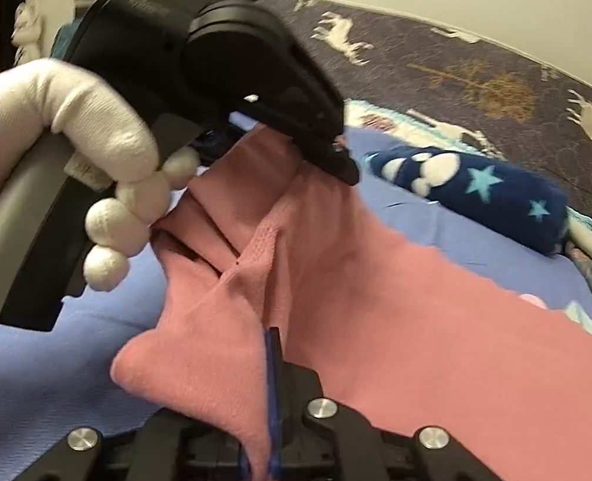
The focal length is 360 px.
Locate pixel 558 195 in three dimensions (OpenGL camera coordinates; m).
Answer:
(0.361, 0.062, -0.392)

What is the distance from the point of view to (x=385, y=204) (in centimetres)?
40.3

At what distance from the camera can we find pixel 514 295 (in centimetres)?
29.5

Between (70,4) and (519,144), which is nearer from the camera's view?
(519,144)

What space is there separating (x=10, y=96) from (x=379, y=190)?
410mm

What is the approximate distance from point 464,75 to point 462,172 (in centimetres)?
80.0

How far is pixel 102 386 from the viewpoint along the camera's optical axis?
0.508 feet

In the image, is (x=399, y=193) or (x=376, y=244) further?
(x=399, y=193)

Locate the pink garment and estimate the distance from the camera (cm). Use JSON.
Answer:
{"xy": [460, 343], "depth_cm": 22.7}

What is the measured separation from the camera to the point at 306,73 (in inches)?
5.45

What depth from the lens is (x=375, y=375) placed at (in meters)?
0.192

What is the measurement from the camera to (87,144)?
98mm

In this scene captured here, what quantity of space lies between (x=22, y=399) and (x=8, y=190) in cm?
12.2

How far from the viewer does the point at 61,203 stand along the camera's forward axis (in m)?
0.097

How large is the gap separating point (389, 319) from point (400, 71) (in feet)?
3.639

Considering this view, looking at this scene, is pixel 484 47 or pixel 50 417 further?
pixel 484 47

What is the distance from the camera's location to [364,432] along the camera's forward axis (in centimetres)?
7.5

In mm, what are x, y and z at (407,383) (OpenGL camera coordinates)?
(66, -82, -191)
